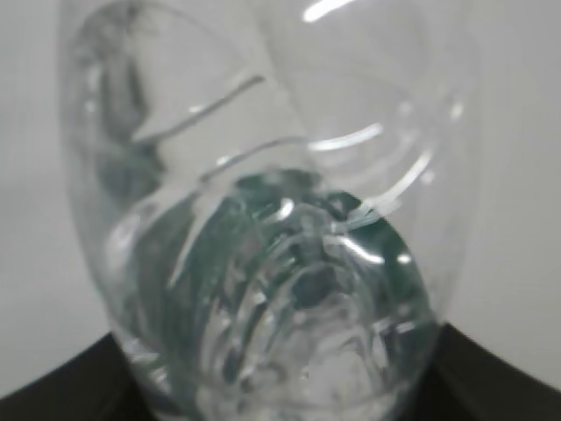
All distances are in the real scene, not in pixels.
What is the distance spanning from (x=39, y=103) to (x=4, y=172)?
0.048 metres

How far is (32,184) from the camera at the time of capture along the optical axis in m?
0.227

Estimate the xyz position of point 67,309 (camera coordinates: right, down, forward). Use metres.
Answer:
(-0.112, 0.060, 0.226)

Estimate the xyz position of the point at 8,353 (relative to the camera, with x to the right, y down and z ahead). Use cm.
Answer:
(-12.4, 7.2, 19.6)

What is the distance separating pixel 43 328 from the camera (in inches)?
8.36

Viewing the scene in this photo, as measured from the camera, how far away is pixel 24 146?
228 millimetres

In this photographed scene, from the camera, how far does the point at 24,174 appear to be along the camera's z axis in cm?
22.4

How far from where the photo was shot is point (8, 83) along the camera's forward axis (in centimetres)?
22.9

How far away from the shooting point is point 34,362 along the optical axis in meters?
0.204

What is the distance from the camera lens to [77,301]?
23.2 centimetres

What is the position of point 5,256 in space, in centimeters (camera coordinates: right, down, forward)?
(-13.1, 3.0, 20.6)

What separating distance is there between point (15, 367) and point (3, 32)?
6.80 inches

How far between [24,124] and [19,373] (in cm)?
12.5

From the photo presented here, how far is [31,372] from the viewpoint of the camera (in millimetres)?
202

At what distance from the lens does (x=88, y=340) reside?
0.761 feet
